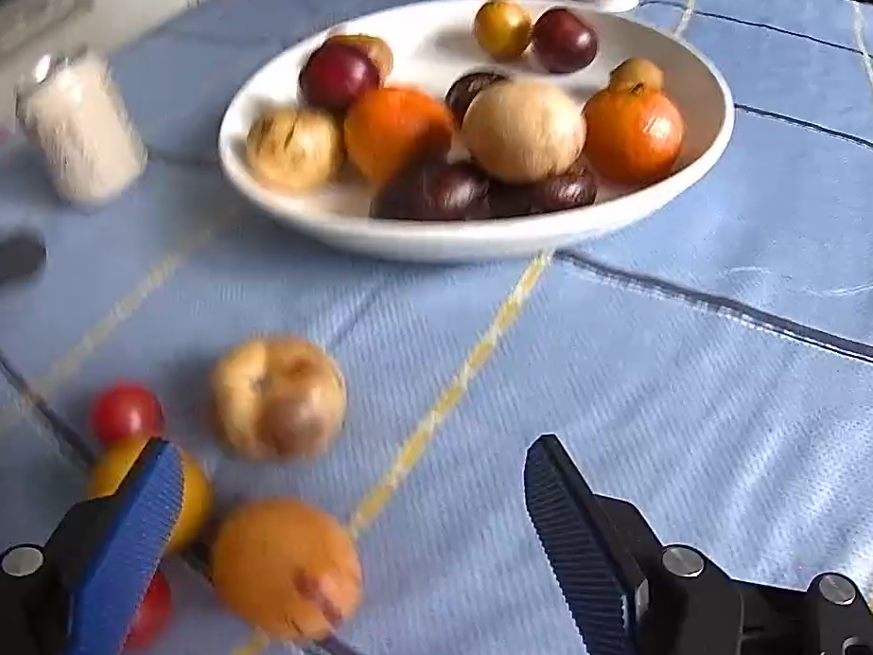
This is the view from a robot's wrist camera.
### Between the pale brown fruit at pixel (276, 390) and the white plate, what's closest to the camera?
pale brown fruit

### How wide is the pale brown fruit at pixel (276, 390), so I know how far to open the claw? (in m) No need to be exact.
0.04

